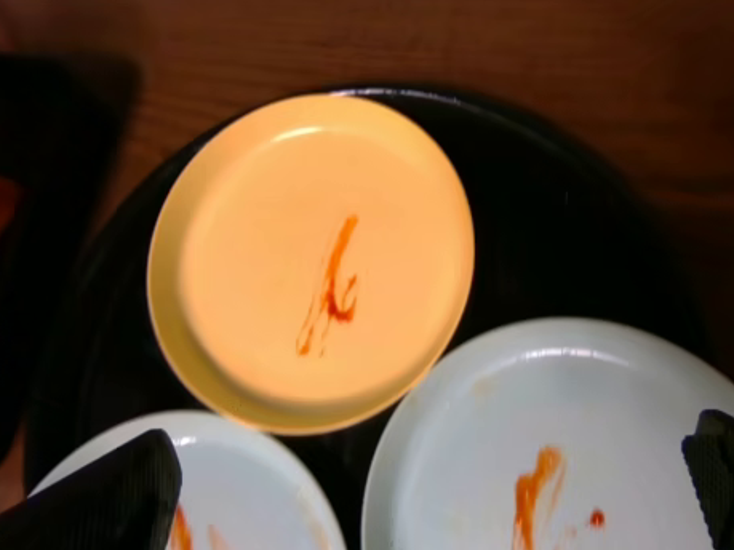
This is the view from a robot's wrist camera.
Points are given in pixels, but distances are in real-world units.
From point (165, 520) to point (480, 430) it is 17 cm.
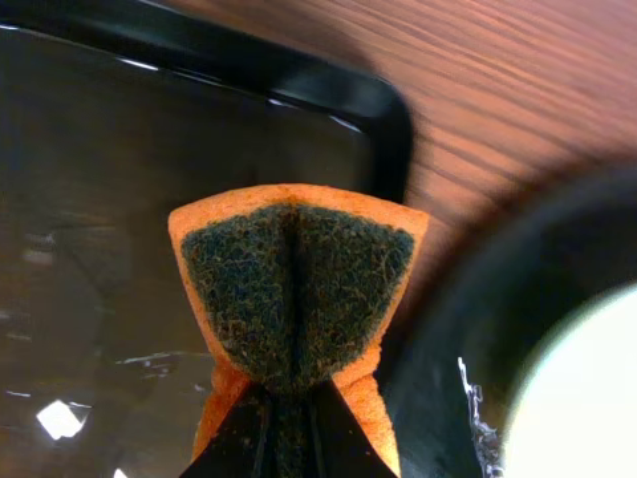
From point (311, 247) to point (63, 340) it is 13 cm.
